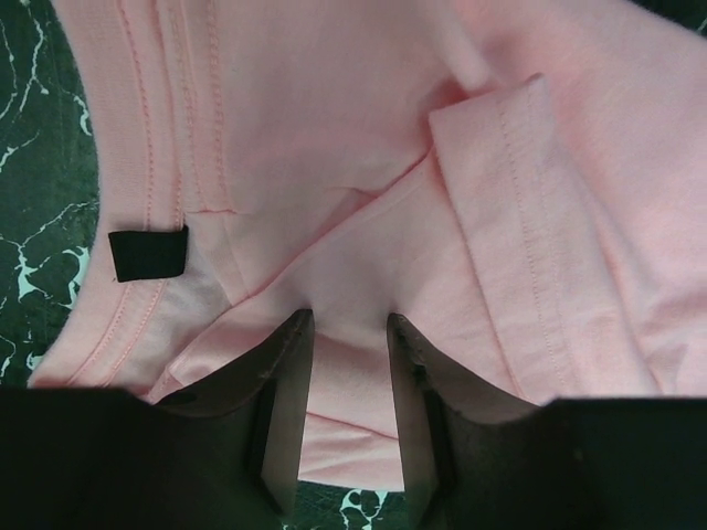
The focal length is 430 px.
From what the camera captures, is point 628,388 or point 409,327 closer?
point 409,327

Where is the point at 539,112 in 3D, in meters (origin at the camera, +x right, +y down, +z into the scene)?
(0.049, -0.042, 0.114)

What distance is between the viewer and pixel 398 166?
12.4cm

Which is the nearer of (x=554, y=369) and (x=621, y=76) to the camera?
(x=621, y=76)

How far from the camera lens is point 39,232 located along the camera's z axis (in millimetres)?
124

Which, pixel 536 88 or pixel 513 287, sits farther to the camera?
pixel 513 287

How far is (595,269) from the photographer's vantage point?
0.14 m

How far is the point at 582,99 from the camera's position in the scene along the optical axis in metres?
0.12

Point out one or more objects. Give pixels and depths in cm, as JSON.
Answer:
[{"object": "pink t-shirt", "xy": [331, 133], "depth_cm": 11.8}]

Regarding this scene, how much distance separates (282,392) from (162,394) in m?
0.09

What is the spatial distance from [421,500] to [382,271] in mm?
73

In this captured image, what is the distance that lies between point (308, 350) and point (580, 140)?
10.6cm

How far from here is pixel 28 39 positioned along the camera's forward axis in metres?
0.10

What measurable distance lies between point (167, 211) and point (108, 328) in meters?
0.05

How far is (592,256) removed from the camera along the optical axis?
0.14 metres

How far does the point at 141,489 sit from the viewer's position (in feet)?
0.14

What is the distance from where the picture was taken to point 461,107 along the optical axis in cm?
11.4

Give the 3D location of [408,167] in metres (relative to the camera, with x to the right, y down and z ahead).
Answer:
(0.015, -0.030, 0.125)
